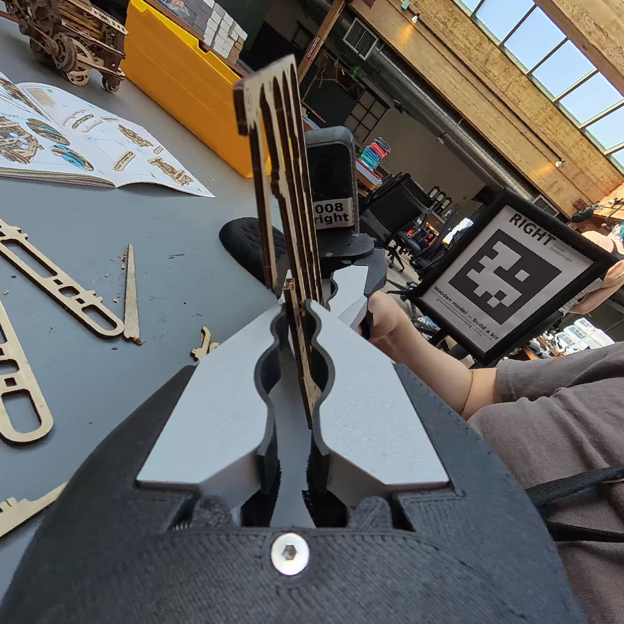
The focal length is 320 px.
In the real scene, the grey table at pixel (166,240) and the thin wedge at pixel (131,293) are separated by 9 cm, point to point.
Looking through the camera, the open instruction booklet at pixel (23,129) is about 25 cm away.
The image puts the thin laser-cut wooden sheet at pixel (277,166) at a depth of 11 cm.
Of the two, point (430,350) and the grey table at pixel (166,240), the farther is point (430,350).
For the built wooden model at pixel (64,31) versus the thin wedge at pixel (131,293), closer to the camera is the thin wedge.
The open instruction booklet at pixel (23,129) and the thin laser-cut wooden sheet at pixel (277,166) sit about 27 cm from each other.
